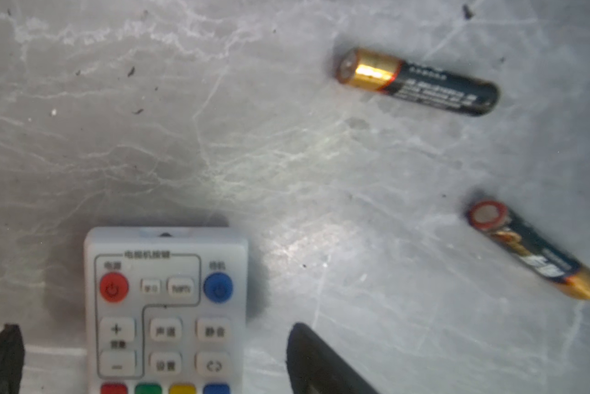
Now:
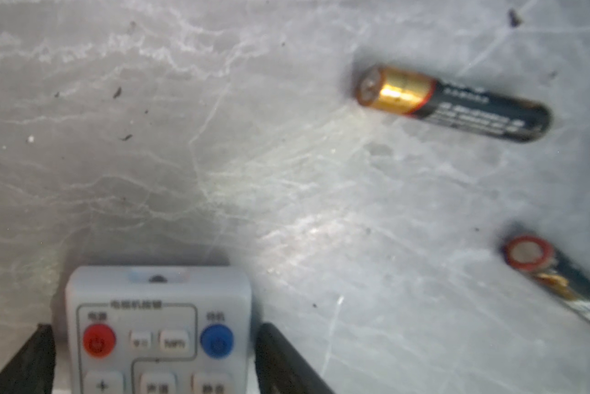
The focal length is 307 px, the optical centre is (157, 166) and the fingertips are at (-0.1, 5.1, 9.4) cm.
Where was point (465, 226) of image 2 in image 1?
[434, 193]
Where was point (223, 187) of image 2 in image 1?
[223, 157]
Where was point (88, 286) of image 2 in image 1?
[104, 240]
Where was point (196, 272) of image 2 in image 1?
[200, 230]
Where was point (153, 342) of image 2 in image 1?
[161, 288]
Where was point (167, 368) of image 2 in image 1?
[174, 313]
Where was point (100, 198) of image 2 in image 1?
[113, 166]
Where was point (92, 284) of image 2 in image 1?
[108, 238]
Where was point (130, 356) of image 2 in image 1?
[141, 302]
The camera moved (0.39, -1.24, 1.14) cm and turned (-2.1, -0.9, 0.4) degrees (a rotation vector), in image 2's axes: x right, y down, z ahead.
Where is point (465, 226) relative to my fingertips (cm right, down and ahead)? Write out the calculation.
Same point in image 1: (434, 193)
Lens distortion: small
Without the rotation = (434, 193) rotated by (2.1, 0.9, -0.4) degrees = (442, 180)
Disparity in y = 180 − 226 = -46 px
Pixels from centre = 180 − 166 = 14 px
Depth = (focal length × move down − pixels from centre × move ahead) ÷ disparity = (307 × (-1.24) − 14 × 1.14) ÷ (-46) = (-380.68 − 15.96) ÷ (-46) = -396.64 ÷ (-46) = 8.6 cm
Right of the camera = (x − centre x) × depth ÷ focal length = (465 − 157) × 8.6 ÷ 307 = 8.6 cm
Down from the camera = (y − centre y) × depth ÷ focal length = (226 − 166) × 8.6 ÷ 307 = 1.7 cm
Offset = (right, down, depth) − fingertips = (8.6, 1.7, 8.6) − (-0.1, 5.1, 9.4) = (8.7, -3.4, -0.8) cm
Between the fingers? no
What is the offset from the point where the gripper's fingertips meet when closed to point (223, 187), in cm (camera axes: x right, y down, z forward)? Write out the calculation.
Same point in image 1: (223, 157)
Lens distortion: small
Without the rotation = (223, 157) rotated by (2.1, 0.9, -0.4) degrees = (228, 145)
Disparity in y = 145 − 187 = -42 px
Pixels from centre = 145 − 166 = -21 px
Depth = (focal length × move down − pixels from centre × move ahead) ÷ disparity = (307 × (-1.24) − (-21) × 1.14) ÷ (-42) = (-380.68 − (-23.94)) ÷ (-42) = -356.74 ÷ (-42) = 8.5 cm
Right of the camera = (x − centre x) × depth ÷ focal length = (223 − 157) × 8.5 ÷ 307 = 1.8 cm
Down from the camera = (y − centre y) × depth ÷ focal length = (187 − 166) × 8.5 ÷ 307 = 0.6 cm
Offset = (right, down, depth) − fingertips = (1.8, 0.6, 8.5) − (-0.1, 5.1, 9.4) = (1.9, -4.5, -0.9) cm
Between the fingers? no
